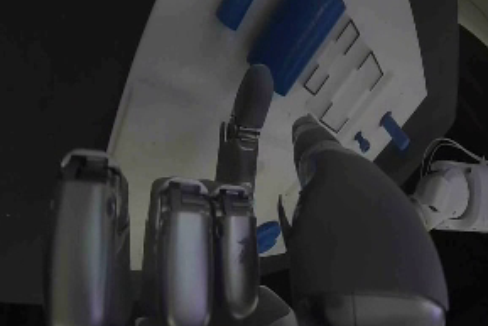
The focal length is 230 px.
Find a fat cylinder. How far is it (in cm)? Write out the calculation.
Position in the image: (298, 32)
Edges: (271, 14), (318, 47)
Size in the image = √((318 - 271)² + (47 - 14)²) = 57 px
Actual size ≈ 3.1 cm
Depth = focal length × actual size / size in the image = 230 × 3.1 / 57 = 12.5 cm
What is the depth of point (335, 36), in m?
0.15
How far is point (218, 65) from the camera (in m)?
0.14
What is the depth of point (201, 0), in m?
0.11
